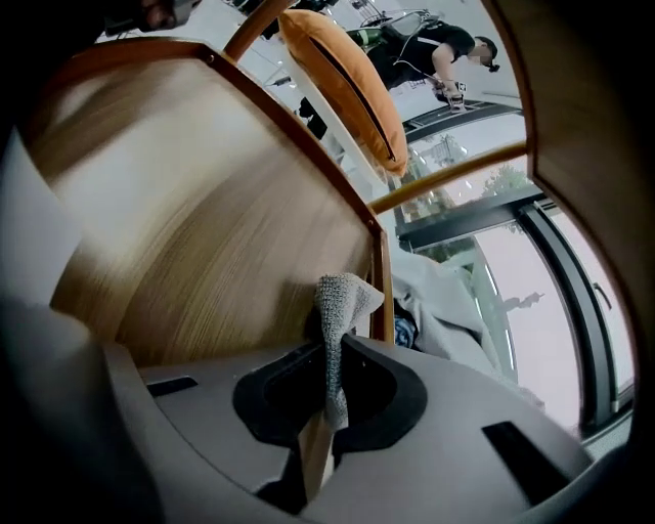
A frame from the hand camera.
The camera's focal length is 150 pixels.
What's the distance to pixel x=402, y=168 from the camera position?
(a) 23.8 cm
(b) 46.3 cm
b
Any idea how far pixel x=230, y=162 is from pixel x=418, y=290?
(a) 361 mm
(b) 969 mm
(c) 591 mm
a
